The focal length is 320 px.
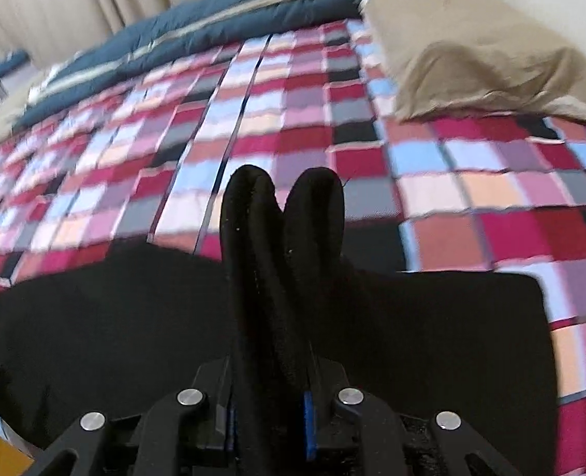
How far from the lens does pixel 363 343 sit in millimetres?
202

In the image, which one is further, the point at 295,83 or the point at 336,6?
the point at 336,6

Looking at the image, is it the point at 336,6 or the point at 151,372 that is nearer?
the point at 151,372

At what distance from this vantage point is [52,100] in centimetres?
77.9

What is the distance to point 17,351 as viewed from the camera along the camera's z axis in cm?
25.3

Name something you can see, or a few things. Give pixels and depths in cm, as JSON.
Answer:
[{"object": "black pants", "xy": [426, 335], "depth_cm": 20.2}, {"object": "dark blue quilt", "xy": [218, 19], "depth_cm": 70.0}, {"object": "beige pillow", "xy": [478, 60], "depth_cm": 32.1}, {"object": "checked bedspread", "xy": [503, 190], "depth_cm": 27.8}]

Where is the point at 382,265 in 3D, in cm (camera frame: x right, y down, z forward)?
(7.6, 2.2, 26.1)

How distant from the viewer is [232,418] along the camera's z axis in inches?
2.86

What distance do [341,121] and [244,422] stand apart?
402mm

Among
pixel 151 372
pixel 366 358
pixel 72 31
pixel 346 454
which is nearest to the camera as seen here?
pixel 346 454

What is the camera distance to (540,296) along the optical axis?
0.199m

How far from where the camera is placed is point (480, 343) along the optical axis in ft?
0.624

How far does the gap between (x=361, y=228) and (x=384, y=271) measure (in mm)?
51

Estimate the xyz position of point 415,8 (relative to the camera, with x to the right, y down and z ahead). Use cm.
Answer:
(22.8, -41.6, 43.4)

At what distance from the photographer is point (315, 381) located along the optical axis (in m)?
0.086

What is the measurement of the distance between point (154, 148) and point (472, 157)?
455 mm

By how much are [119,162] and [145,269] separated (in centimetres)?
28.6

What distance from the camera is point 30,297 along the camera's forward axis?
288 millimetres
